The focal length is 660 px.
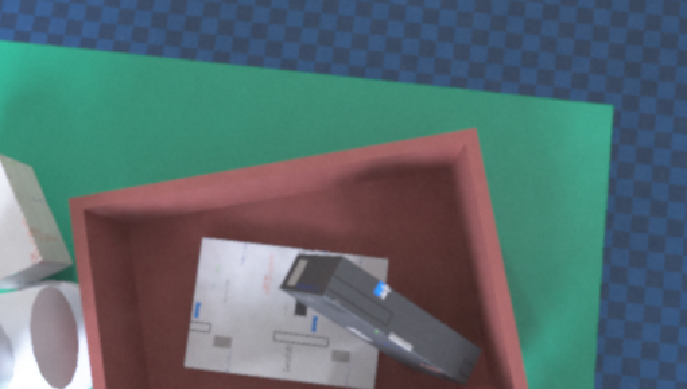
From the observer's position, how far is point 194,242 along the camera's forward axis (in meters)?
0.719

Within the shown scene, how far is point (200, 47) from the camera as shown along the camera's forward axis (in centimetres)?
164.0

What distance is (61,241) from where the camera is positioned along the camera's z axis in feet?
2.359

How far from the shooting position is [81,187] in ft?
2.411

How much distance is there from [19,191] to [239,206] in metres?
0.221

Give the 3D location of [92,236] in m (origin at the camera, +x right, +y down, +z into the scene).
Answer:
(-0.234, 0.039, 0.618)

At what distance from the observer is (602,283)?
1.525 metres

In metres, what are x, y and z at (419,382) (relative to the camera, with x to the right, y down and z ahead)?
(0.080, 0.199, 0.689)

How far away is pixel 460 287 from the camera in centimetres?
70.4

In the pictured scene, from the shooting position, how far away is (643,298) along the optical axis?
59.74 inches

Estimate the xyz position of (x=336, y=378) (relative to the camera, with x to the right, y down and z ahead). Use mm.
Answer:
(-8, 191, 676)

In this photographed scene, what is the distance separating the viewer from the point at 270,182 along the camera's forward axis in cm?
63.5

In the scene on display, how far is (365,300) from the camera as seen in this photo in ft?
1.832
